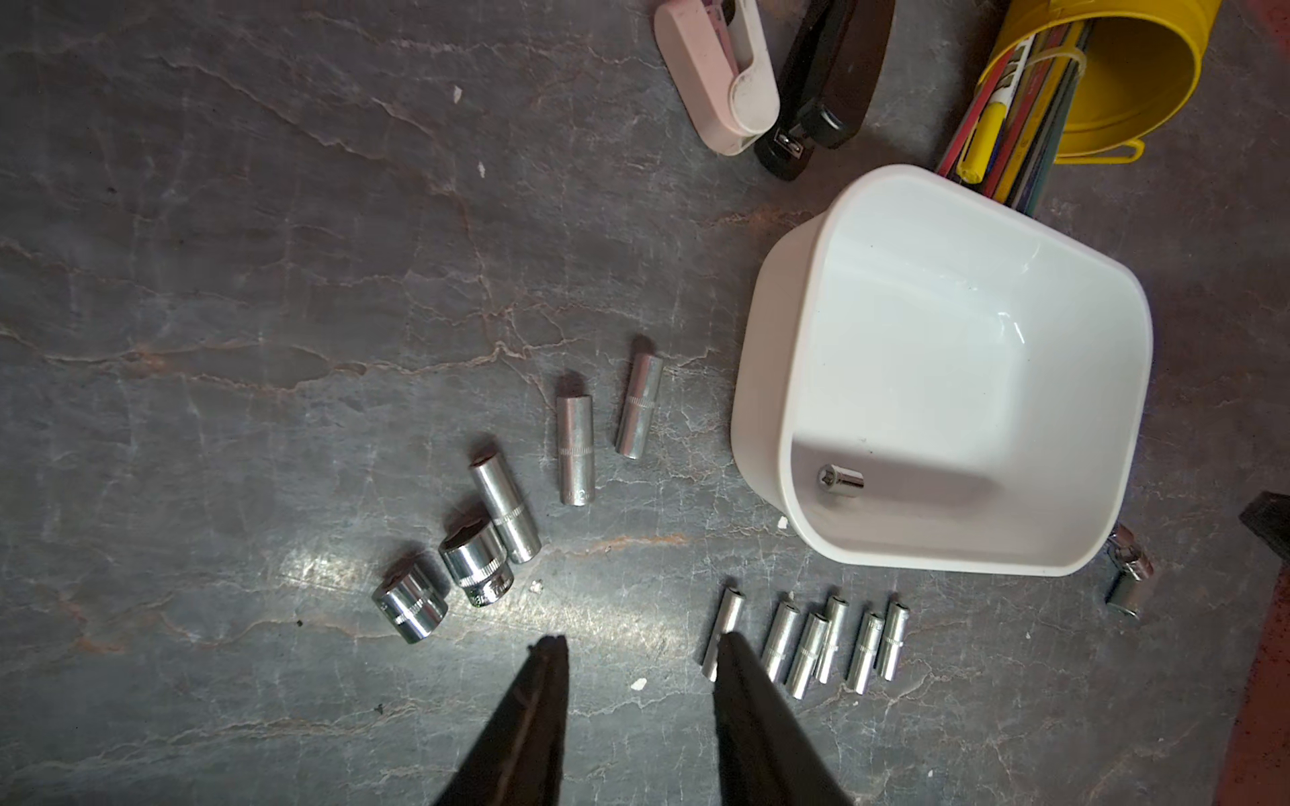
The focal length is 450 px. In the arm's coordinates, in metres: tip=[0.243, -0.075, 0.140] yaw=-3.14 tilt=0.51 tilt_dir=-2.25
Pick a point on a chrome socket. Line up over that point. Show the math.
Chrome socket: at (517, 530)
Spot straight below the gripper: (548, 488)
Error right in the image ≈ -0.016 m
Error up in the image ≈ -0.014 m
Image right, in the arm's axes = (cos(yaw), sin(yaw)) = (cos(-3.14), sin(-3.14)) = (-1.000, -0.002)
Image up, in the arm's axes = (-sin(yaw), cos(yaw)) = (0.002, -1.000)
Move = error right × image right + error up × image up = -0.016 × (-1.000, -0.002) + (-0.014) × (0.002, -1.000) = (0.016, 0.014) m
New position = tip + move = (0.243, -0.075) + (0.016, 0.014) = (0.259, -0.061) m
Distance to move = √(0.016² + 0.014²) = 0.021 m
Lined up before the move (within 0.02 m)? 0.021 ≥ 0.02, so no
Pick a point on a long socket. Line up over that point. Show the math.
Long socket: at (732, 600)
Spot straight below the gripper: (548, 488)
Error right in the image ≈ 0.099 m
Error up in the image ≈ -0.066 m
Image right, in the arm's axes = (cos(yaw), sin(yaw)) = (cos(-3.14), sin(-3.14)) = (-1.000, -0.002)
Image up, in the arm's axes = (-sin(yaw), cos(yaw)) = (0.002, -1.000)
Move = error right × image right + error up × image up = 0.099 × (-1.000, -0.002) + (-0.066) × (0.002, -1.000) = (-0.099, 0.066) m
New position = tip + move = (0.243, -0.075) + (-0.099, 0.066) = (0.144, -0.009) m
Distance to move = √((-0.099)² + 0.066²) = 0.119 m
Lined up before the move (within 0.02 m)? 0.119 ≥ 0.02, so no
